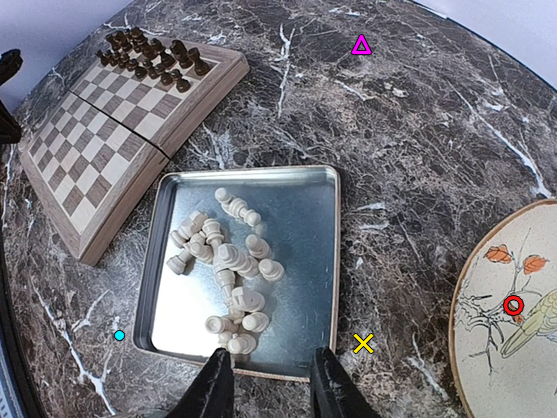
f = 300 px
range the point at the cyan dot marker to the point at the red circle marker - 33.9 cm
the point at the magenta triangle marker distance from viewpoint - 30.4 cm
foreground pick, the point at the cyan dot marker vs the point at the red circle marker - The point at the red circle marker
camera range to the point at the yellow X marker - 19.5 cm
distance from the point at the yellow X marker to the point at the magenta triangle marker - 31.3 cm
